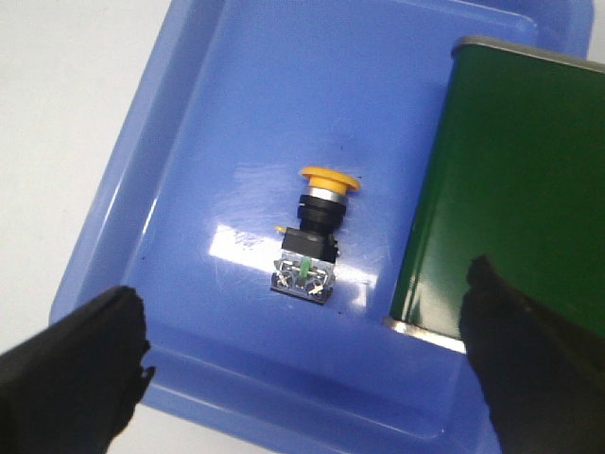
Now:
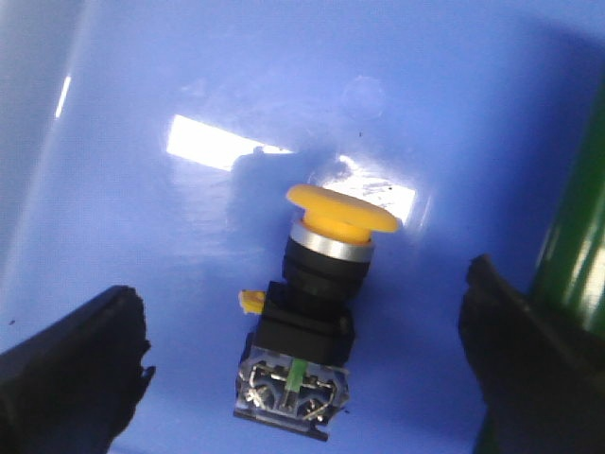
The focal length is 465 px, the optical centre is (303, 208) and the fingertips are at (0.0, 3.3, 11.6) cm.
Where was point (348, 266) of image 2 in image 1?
[333, 204]
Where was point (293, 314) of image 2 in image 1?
[303, 232]
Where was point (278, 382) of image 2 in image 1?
[295, 271]
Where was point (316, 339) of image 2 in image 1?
[315, 244]
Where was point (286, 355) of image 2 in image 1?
[299, 254]
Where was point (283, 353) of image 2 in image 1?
[297, 253]
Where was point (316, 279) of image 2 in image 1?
[315, 212]
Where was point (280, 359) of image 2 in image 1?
[296, 257]
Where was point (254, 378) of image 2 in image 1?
[282, 269]
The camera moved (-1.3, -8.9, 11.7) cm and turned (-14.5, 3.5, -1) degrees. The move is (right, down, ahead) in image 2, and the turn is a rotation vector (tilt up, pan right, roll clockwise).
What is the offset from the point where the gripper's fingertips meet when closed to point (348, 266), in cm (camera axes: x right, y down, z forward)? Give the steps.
Same point in image 1: (333, 204)
Lens distortion: small
With the camera's turn undone = (333, 204) rotated by (14.5, -3.5, 1) degrees = (306, 84)
Shift in y = 84 - 266 = -182 px
Pixels from centre = 84 - 208 = -124 px
Depth = (focal length * move down - pixels from centre * move ahead) / shift = (465 * (-8.9) - (-124) * 11.7) / (-182) = (-4138.5 - (-1450.8)) / (-182) = -2687.7 / (-182) = 14.8 cm
Right of the camera = (x - centre x) * depth / focal length = (348 - 303) * 14.8 / 465 = 1.4 cm
Down from the camera = (y - centre y) * depth / focal length = (266 - 208) * 14.8 / 465 = 1.8 cm
Offset = (right, down, depth) - fingertips = (1.4, 1.8, 14.8) - (0.0, 3.3, 11.6) = (1.4, -1.5, 3.2) cm
Is that point where the fingertips would close? no
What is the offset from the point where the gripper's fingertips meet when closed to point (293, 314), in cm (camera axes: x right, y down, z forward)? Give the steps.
Same point in image 1: (303, 232)
Lens distortion: small
With the camera's turn undone = (303, 232) rotated by (14.5, -3.5, 1) degrees = (275, 113)
Shift in y = 113 - 314 = -201 px
Pixels from centre = 113 - 208 = -95 px
Depth = (focal length * move down - pixels from centre * move ahead) / shift = (465 * (-8.9) - (-95) * 11.7) / (-201) = (-4138.5 - (-1111.5)) / (-201) = -3027 / (-201) = 15.1 cm
Right of the camera = (x - centre x) * depth / focal length = (293 - 303) * 15.1 / 465 = -0.3 cm
Down from the camera = (y - centre y) * depth / focal length = (314 - 208) * 15.1 / 465 = 3.4 cm
Offset = (right, down, depth) - fingertips = (-0.3, 3.4, 15.1) - (0.0, 3.3, 11.6) = (-0.3, 0.1, 3.5) cm
Is that point where the fingertips would close? no
